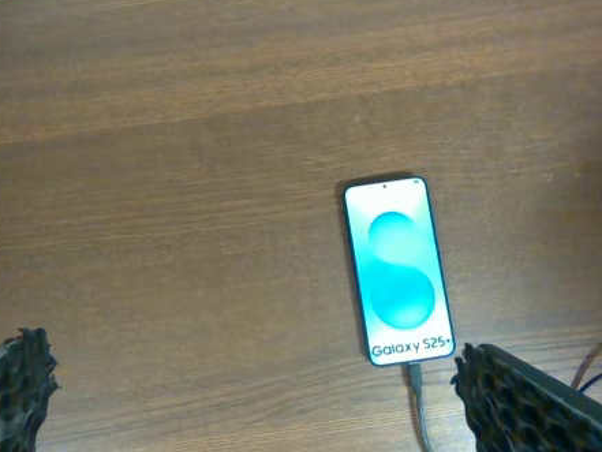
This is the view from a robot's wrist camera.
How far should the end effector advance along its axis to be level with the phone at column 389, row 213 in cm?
28.1
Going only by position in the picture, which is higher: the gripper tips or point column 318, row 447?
the gripper tips
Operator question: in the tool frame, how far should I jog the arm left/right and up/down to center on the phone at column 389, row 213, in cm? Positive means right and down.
(11.2, 10.7)
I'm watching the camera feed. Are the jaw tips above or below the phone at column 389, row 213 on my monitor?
below
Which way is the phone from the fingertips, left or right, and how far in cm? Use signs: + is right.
11.2
